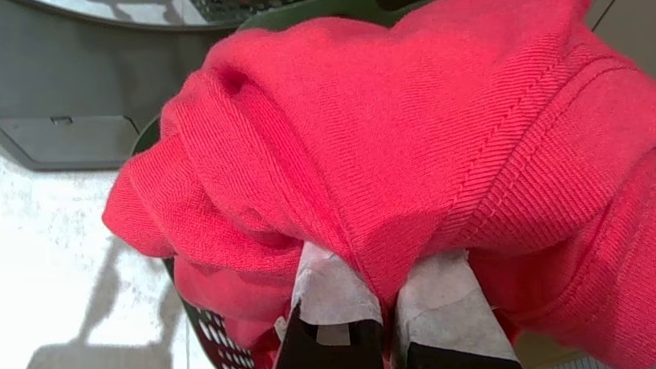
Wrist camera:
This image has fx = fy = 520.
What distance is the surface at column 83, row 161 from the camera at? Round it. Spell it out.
Twenty-nine inches.
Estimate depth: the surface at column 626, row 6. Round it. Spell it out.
Twenty-two inches.
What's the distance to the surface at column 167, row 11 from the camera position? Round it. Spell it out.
Nineteen inches.
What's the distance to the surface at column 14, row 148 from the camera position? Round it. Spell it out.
Twenty-seven inches.
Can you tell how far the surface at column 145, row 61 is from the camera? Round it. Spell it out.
Twenty-two inches.
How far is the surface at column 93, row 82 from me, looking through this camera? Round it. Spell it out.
Twenty-three inches.
